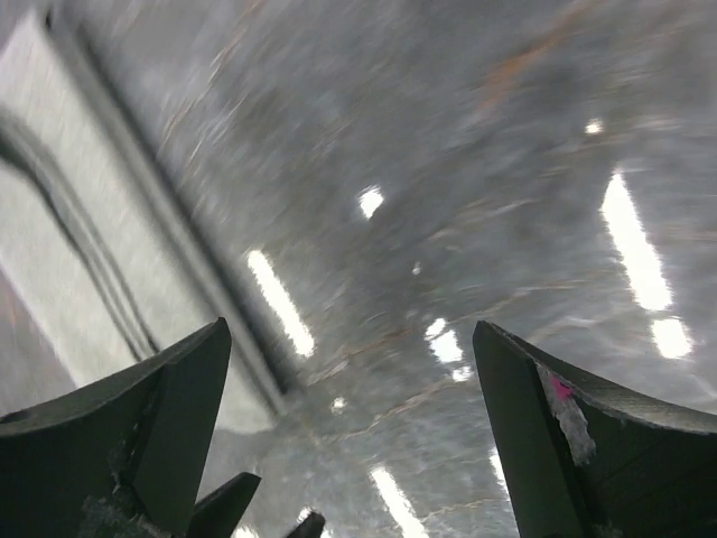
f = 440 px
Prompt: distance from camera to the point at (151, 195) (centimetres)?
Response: Approximately 24.3 centimetres

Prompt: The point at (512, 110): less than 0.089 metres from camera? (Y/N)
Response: N

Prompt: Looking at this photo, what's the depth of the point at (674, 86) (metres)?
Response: Approximately 0.145 metres

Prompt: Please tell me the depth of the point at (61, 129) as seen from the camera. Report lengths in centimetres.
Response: Approximately 24.8 centimetres

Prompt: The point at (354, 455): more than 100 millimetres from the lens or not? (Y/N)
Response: Y

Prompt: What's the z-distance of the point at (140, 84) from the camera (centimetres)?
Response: Approximately 22.2 centimetres

